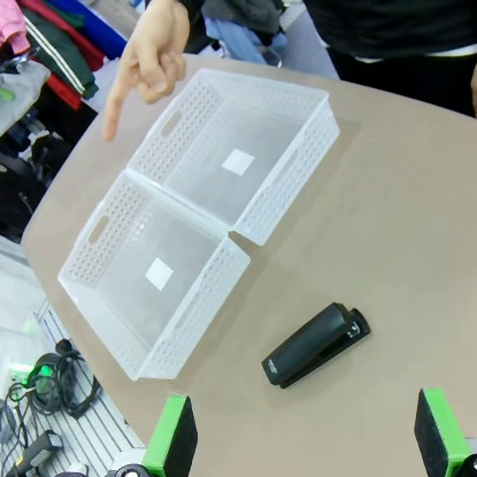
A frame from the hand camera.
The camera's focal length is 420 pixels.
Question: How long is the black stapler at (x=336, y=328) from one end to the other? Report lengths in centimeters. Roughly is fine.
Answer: close to 12 cm

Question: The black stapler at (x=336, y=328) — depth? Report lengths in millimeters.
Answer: Depth: 416 mm.

